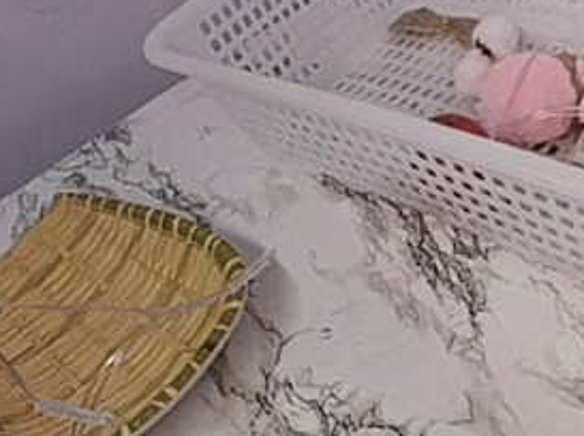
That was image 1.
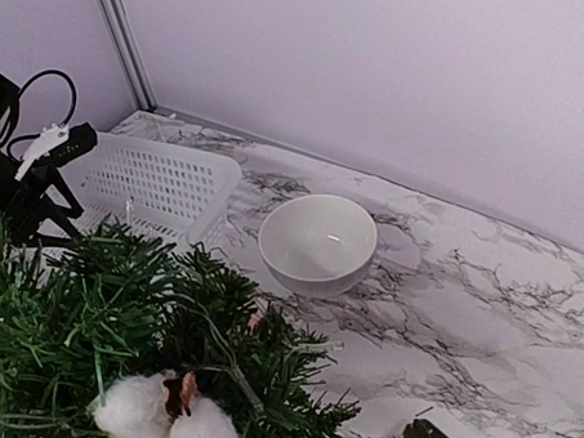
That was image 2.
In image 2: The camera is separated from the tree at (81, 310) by 142 millimetres.
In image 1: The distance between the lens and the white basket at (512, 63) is 412 millimetres.
